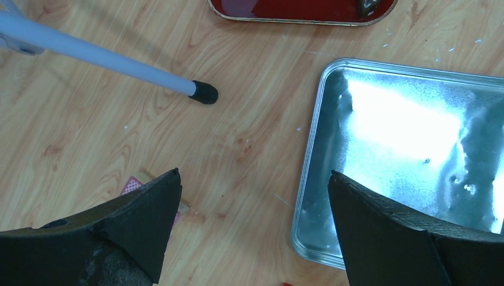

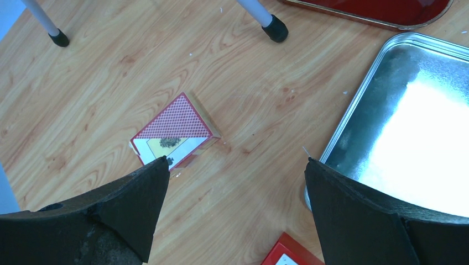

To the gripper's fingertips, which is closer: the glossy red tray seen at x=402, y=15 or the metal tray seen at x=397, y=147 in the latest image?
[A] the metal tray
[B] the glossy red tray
A

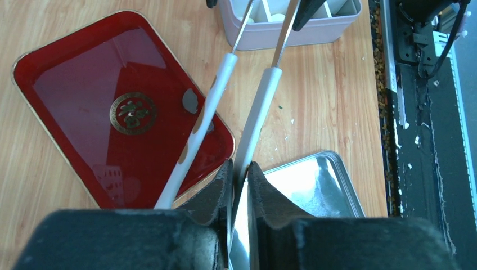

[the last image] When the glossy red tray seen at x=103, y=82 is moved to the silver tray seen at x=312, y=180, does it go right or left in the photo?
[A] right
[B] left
A

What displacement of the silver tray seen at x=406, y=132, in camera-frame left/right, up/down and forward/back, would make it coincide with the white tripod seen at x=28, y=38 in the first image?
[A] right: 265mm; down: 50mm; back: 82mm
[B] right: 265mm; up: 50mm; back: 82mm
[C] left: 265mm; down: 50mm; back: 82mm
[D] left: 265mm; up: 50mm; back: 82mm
D

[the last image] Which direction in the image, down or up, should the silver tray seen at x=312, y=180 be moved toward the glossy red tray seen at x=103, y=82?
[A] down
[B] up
B

